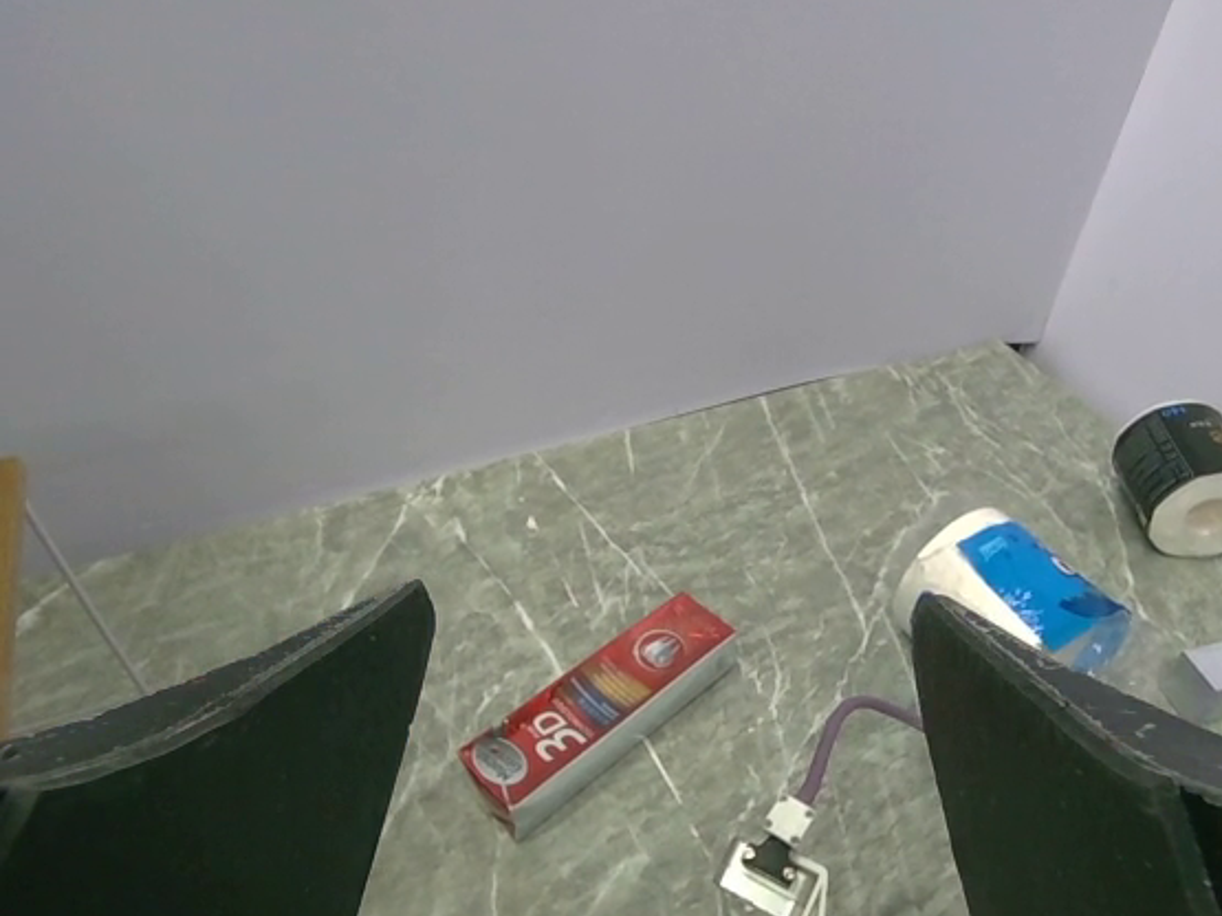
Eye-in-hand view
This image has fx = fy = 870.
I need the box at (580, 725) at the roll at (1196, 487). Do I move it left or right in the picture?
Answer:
right
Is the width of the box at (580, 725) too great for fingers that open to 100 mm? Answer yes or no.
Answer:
no
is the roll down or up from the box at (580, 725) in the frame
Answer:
up
